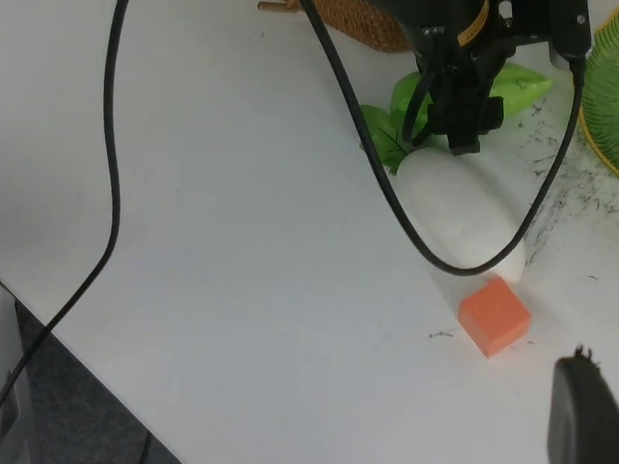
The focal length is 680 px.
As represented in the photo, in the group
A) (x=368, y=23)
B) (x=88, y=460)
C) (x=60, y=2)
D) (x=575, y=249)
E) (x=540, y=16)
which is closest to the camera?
(x=540, y=16)

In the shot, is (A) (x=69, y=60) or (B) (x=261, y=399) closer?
(B) (x=261, y=399)

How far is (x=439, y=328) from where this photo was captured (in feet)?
1.60

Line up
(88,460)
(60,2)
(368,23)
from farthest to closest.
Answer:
(88,460) > (60,2) > (368,23)

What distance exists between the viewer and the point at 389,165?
1.795 feet

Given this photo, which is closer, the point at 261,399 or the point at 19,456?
the point at 261,399

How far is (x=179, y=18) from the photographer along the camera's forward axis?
2.248 feet

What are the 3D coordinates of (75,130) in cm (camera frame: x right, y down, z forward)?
(-20.9, -9.1, 63.6)

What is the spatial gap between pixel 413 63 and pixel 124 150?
267 mm

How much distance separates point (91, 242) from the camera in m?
0.57

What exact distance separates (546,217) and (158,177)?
0.32 meters

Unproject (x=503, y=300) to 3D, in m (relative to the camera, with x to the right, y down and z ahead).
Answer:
(0.132, 0.047, 0.453)

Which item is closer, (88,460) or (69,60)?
(69,60)

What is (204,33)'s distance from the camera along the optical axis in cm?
67.0

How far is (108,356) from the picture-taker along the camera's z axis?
0.52 m

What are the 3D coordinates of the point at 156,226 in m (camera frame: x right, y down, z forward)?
(-0.124, -0.005, 0.570)

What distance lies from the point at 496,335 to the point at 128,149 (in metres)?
0.36

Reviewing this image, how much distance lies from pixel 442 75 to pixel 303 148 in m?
0.17

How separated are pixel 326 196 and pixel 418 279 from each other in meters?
0.11

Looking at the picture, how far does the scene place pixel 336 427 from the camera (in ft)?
1.52

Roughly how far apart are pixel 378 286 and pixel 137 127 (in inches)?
10.66

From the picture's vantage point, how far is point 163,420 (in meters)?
0.49

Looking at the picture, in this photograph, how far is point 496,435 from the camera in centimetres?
44.4
